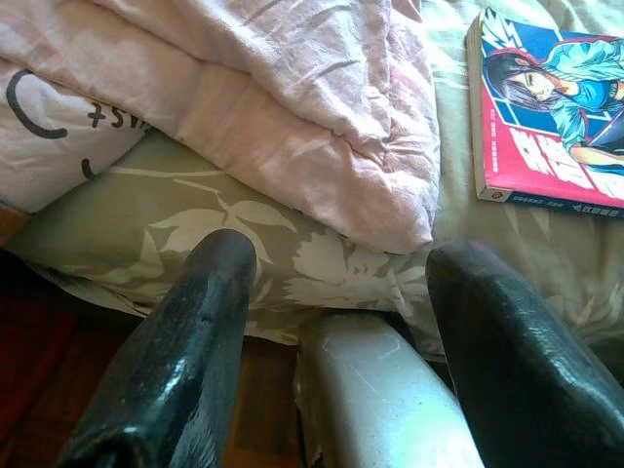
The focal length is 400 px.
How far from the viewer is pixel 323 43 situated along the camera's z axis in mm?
217

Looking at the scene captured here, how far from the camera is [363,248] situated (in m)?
0.247

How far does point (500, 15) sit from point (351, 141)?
0.572ft

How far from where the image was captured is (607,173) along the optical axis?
0.831ft

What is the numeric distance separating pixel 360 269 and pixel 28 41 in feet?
0.734

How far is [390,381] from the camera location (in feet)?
0.698

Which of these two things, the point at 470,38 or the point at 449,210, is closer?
the point at 449,210

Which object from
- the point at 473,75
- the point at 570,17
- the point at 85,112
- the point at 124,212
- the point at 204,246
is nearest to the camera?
the point at 204,246

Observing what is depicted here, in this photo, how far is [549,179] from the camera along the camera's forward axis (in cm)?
24.5

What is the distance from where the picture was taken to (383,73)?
240 mm

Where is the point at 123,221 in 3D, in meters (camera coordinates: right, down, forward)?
(-0.119, -0.008, 0.240)

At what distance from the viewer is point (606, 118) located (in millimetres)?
270

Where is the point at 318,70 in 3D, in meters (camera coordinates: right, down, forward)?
(0.000, -0.090, 0.214)

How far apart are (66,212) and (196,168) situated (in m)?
0.082

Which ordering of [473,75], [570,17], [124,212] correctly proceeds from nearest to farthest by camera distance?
[124,212] < [473,75] < [570,17]

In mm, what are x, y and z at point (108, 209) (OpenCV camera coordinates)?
(-126, -16, 237)

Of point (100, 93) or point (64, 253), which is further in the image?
point (64, 253)

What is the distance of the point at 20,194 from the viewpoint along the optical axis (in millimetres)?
206

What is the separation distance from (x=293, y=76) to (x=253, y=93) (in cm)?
2.5

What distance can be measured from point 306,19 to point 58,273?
0.281 meters

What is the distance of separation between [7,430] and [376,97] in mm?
644

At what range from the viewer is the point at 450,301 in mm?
88

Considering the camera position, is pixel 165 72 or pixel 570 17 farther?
pixel 570 17
